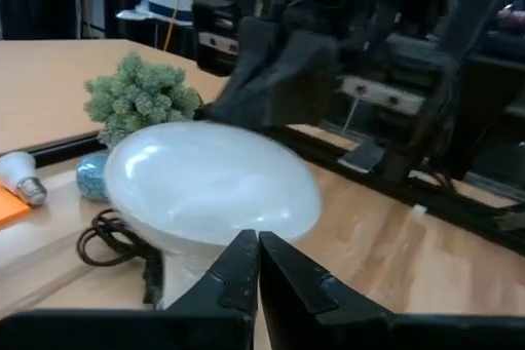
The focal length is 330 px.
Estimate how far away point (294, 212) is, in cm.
14.0
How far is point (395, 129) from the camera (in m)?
0.208
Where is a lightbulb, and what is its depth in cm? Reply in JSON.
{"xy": [12, 172], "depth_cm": 36.1}
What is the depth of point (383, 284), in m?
0.344
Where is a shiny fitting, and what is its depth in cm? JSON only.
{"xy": [31, 190], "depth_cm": 35.9}
